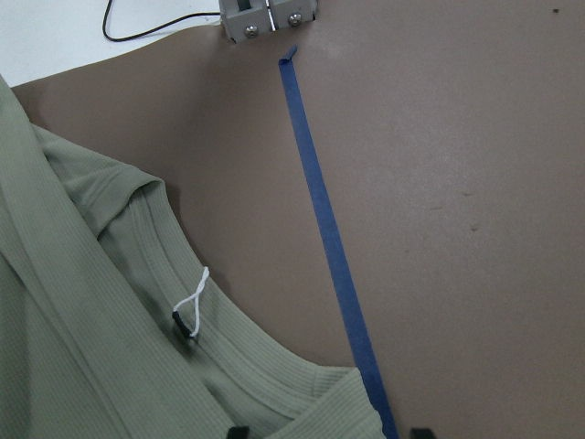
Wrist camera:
The surface at 408,403 is at a depth of 19 centimetres.
Comparing the surface at 43,314 and the surface at 22,167, the more distant object is the surface at 22,167.
Measured from the camera, the surface at 524,116 is 25 centimetres away.
